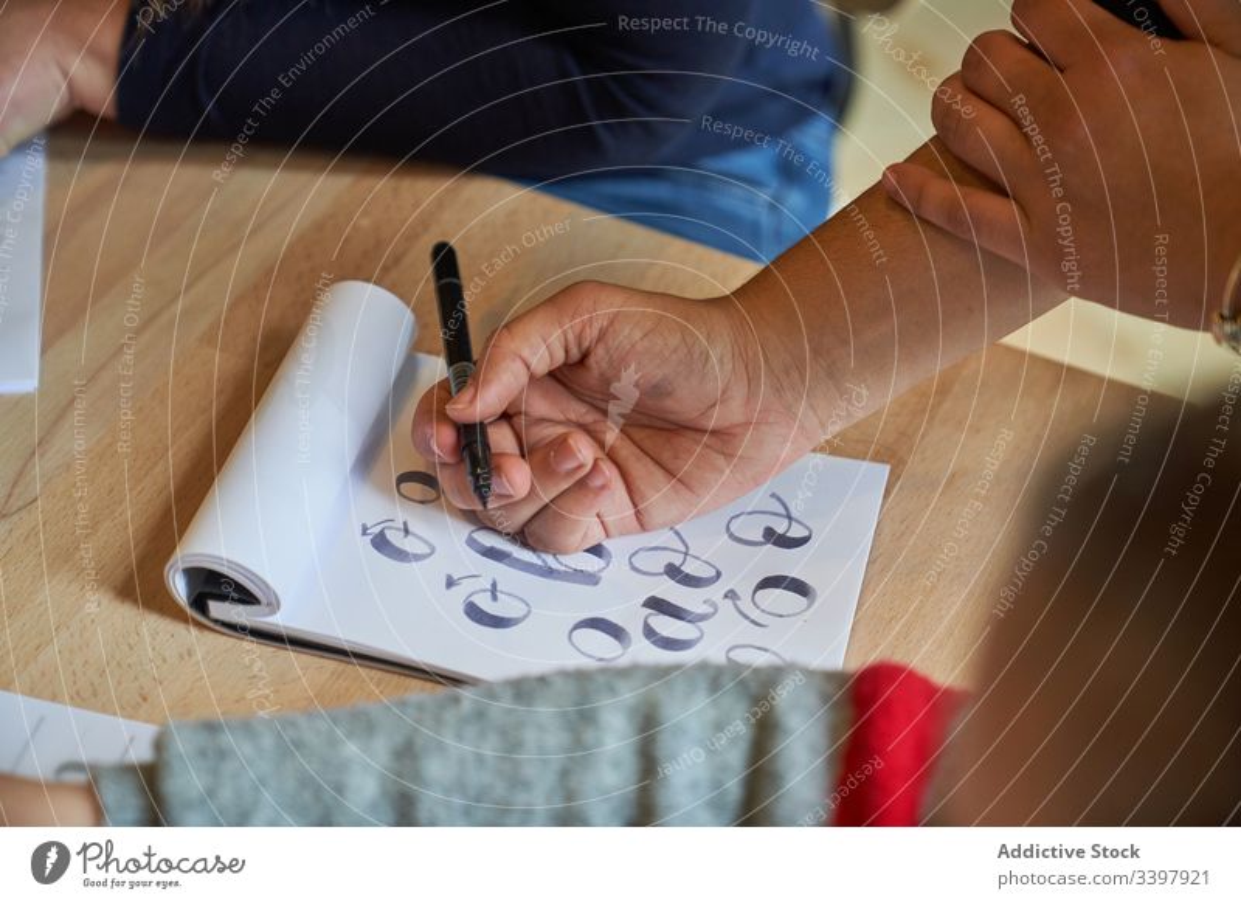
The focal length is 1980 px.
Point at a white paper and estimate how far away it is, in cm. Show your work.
Position in the image: (523, 593)
Edges: (194, 531), (858, 587)
Size in the image = √((858 − 194)² + (587 − 531)²) = 666 px
Actual size ≈ 21.4 cm
Depth = focal length × actual size ÷ size in the image = 1980 × 21.4 ÷ 666 = 63.6 cm
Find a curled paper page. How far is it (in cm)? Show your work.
Position in the image: (293, 456)
Edges: (207, 615), (383, 292)
Size in the image = √((383 − 207)² + (615 − 292)²) = 368 px
Actual size ≈ 12.0 cm
Depth = focal length × actual size ÷ size in the image = 1980 × 12.0 ÷ 368 = 64.6 cm
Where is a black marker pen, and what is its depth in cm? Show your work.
Position in the image: (459, 366)
Edges: (441, 242), (484, 506)
Size in the image = √((484 − 441)² + (506 − 242)²) = 267 px
Actual size ≈ 9.2 cm
Depth = focal length × actual size ÷ size in the image = 1980 × 9.2 ÷ 267 = 68.2 cm
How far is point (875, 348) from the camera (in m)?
0.706
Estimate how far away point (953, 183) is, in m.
0.689
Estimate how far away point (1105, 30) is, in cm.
67.2
